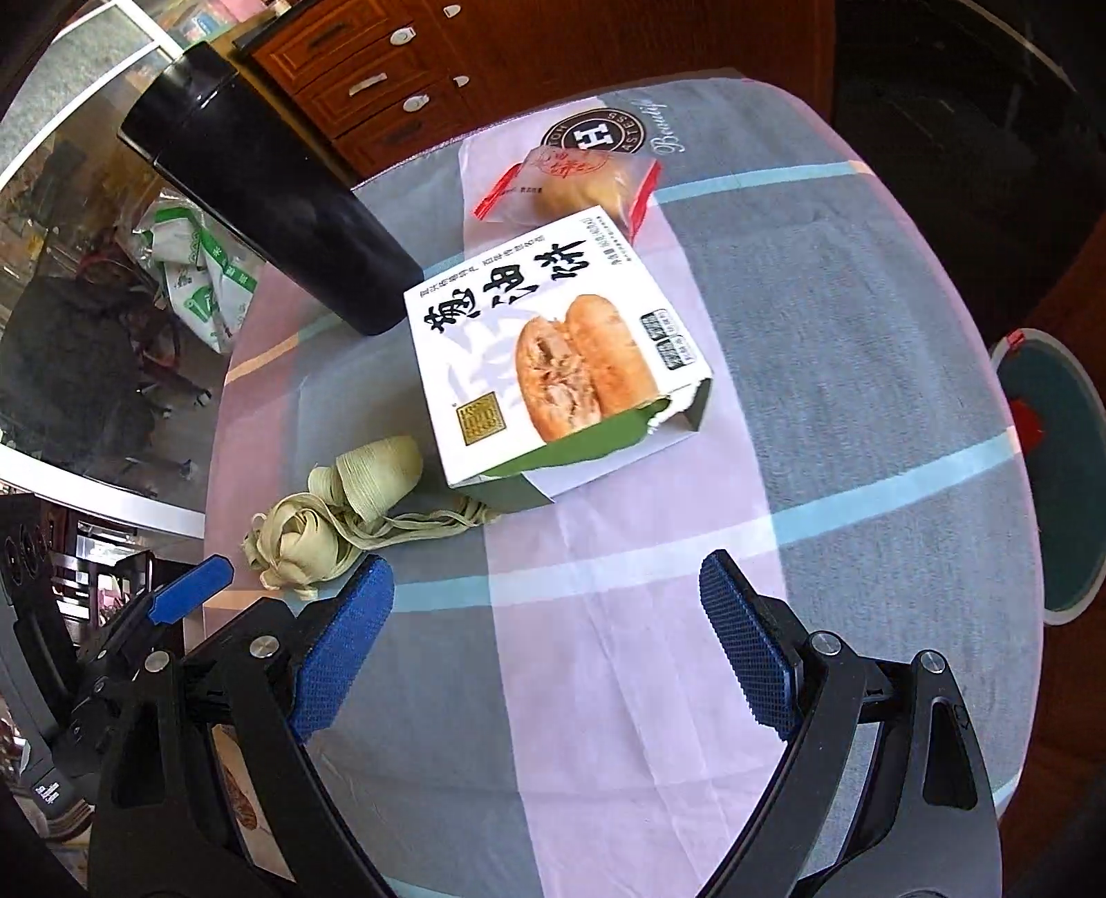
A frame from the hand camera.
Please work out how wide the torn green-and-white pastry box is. About 94 mm, judging by the image.
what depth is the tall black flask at Estimated at 160 mm.
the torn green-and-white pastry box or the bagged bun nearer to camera The torn green-and-white pastry box is closest.
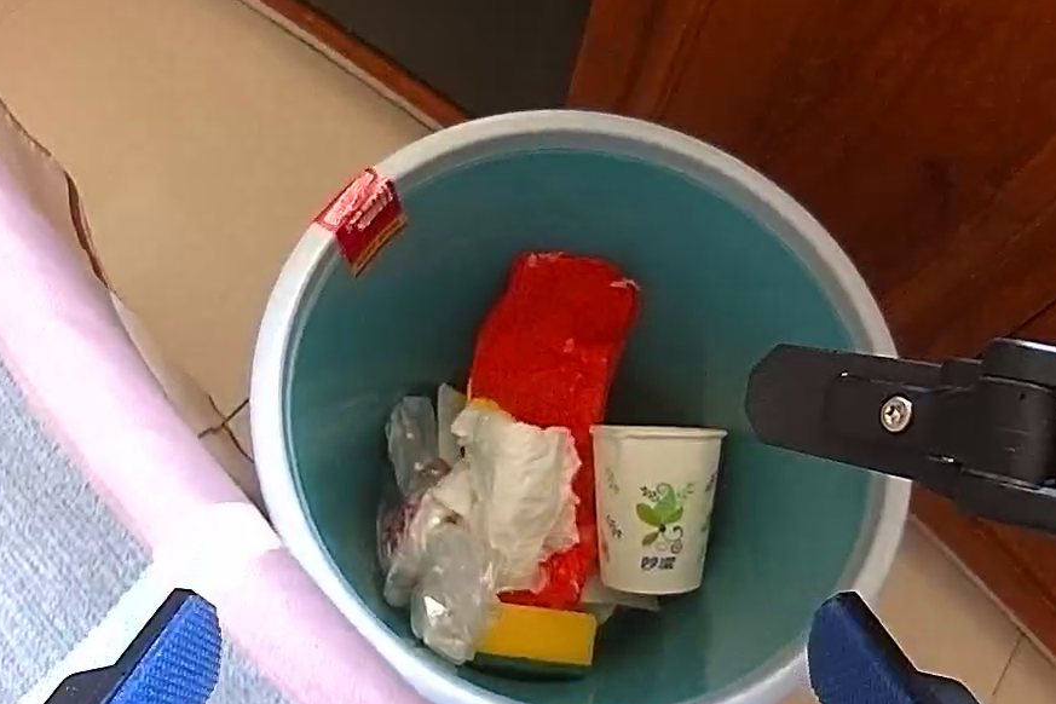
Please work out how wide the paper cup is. About 56 mm, judging by the image.
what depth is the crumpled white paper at Estimated at 349 mm.
